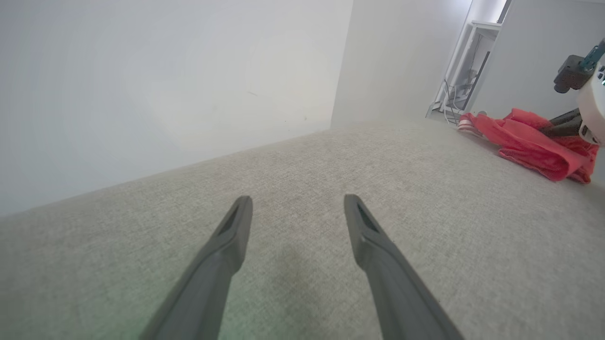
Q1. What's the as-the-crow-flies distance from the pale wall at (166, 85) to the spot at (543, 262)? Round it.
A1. 44 centimeters

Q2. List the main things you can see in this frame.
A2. gripper fingers, crumpled cloth, robot arm part, walls, doorway

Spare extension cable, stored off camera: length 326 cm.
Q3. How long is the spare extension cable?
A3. 326 cm

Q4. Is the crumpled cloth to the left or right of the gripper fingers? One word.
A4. right

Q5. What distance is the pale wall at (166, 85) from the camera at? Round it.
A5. 33 centimeters

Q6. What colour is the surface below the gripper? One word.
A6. grey

